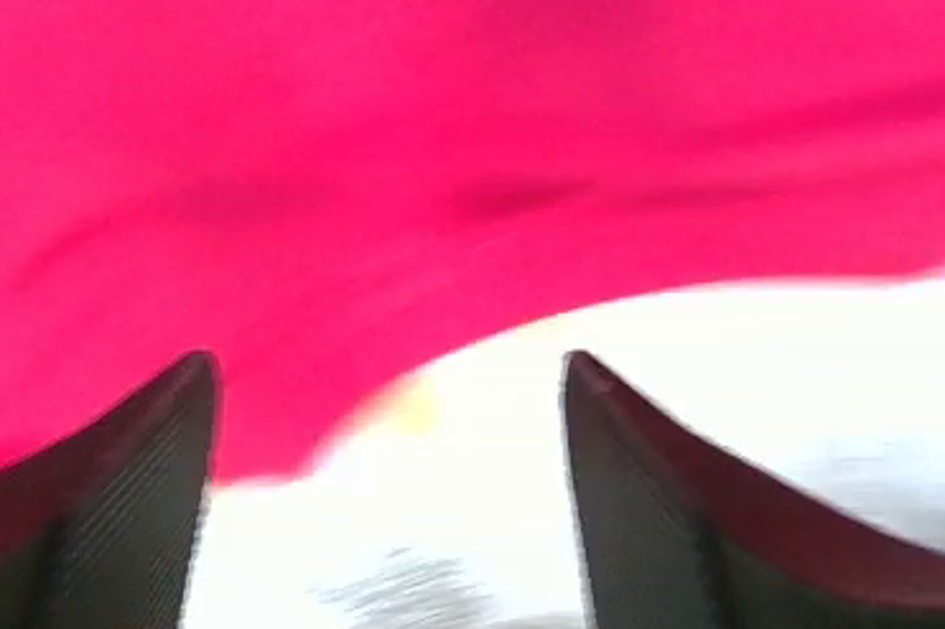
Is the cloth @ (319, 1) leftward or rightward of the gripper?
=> Left.
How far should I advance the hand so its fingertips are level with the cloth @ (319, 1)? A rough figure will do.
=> Around 0.10m.
